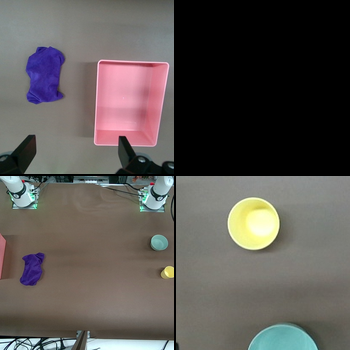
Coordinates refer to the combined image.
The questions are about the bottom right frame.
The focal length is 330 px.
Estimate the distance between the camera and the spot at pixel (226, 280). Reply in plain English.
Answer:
About 23.6 inches from the camera.
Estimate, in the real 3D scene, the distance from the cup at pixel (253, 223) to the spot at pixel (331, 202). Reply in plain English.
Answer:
That's roughly 5.4 inches.
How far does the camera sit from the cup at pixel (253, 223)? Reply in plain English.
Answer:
Maybe 22.2 inches.
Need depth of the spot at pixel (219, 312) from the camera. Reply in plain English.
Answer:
I'd estimate 24.1 inches.
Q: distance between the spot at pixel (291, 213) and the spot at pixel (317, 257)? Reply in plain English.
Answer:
About 3.5 inches, straight-line.
